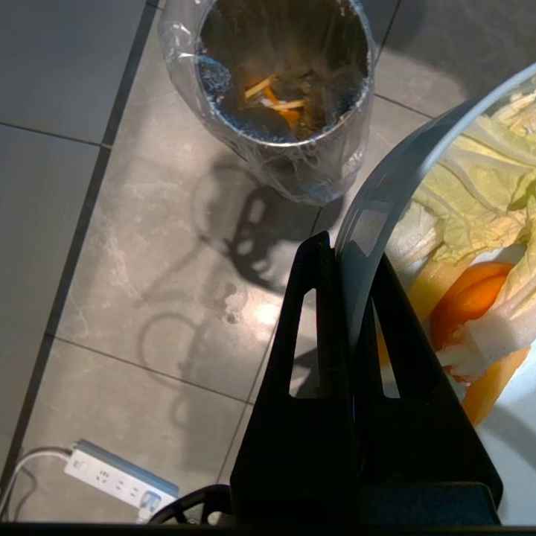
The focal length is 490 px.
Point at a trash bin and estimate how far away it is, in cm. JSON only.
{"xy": [269, 60], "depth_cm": 69.0}
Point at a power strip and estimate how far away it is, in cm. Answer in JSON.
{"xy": [109, 473], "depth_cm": 89.5}
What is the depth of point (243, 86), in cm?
69.5
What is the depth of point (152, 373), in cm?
89.6
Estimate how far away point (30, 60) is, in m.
0.477
